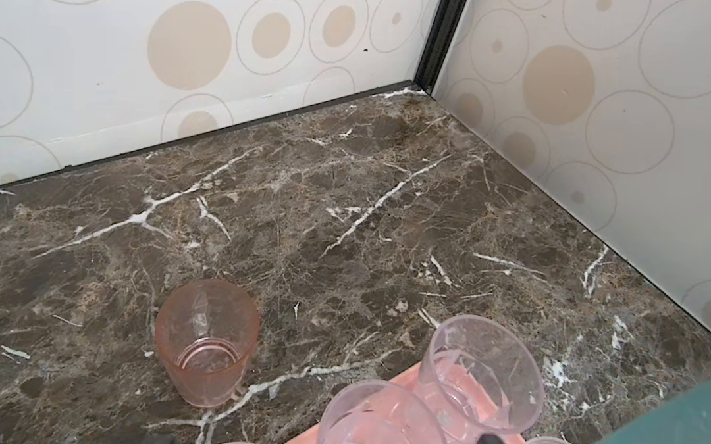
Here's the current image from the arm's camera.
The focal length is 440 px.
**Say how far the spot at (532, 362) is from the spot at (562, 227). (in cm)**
30.8 cm

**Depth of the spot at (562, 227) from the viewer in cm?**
60.1 cm

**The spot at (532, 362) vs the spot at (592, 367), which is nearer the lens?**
the spot at (532, 362)

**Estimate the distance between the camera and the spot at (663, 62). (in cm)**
55.7 cm

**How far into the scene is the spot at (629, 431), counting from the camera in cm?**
17.0 cm

